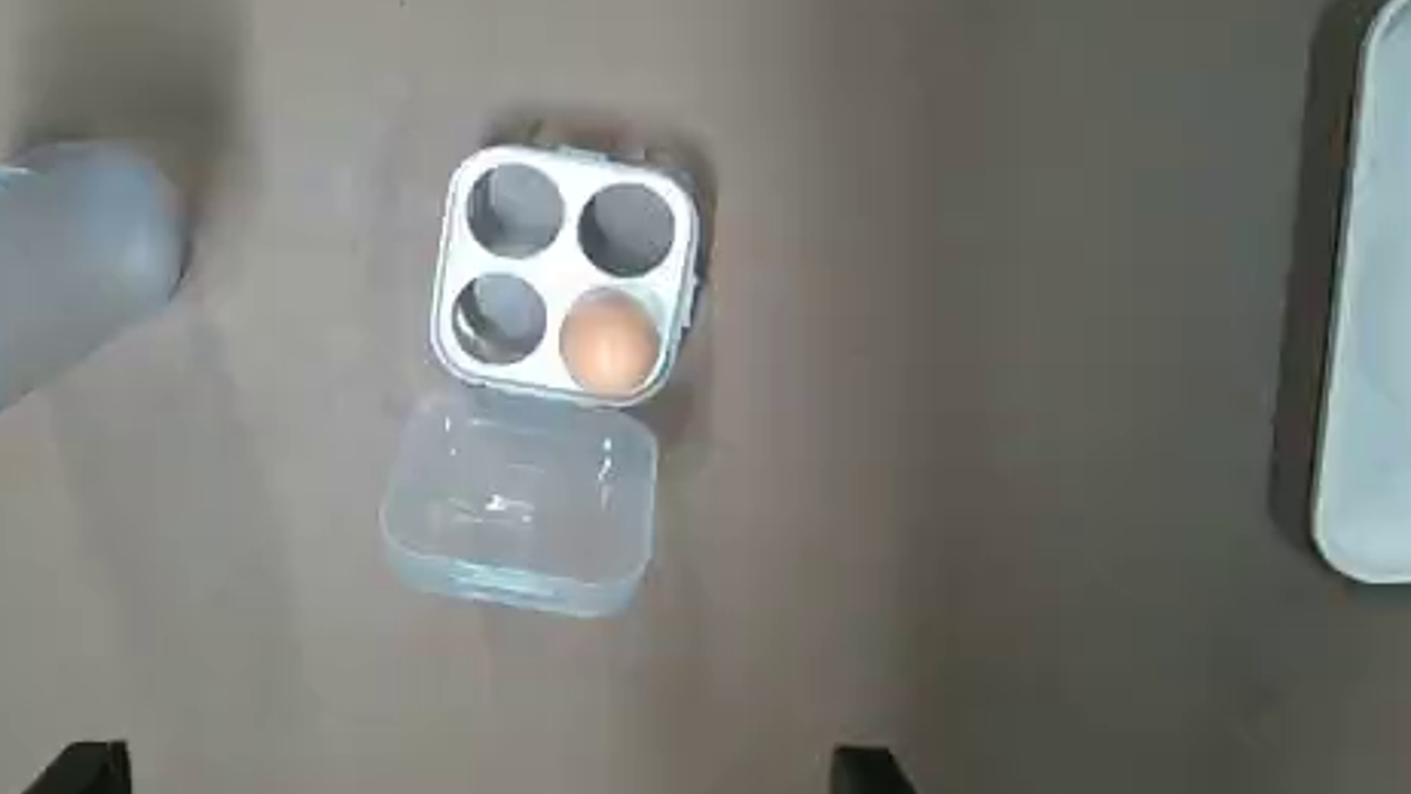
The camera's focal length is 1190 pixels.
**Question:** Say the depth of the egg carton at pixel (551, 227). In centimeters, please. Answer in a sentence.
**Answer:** From where the picture was taken, the egg carton at pixel (551, 227) is about 50.7 centimeters away.

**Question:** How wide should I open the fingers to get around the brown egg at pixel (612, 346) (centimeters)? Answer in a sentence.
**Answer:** The physical width of the brown egg at pixel (612, 346) comes out to 4.0 centimeters.

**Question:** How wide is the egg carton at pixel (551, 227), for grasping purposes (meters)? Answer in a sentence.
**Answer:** Width-wise, the egg carton at pixel (551, 227) comes in at 0.108 meters.

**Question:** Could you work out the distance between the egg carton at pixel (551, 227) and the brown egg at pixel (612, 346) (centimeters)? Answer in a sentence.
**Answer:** The vector from the egg carton at pixel (551, 227) to the brown egg at pixel (612, 346) has a length of 6.4 centimeters.

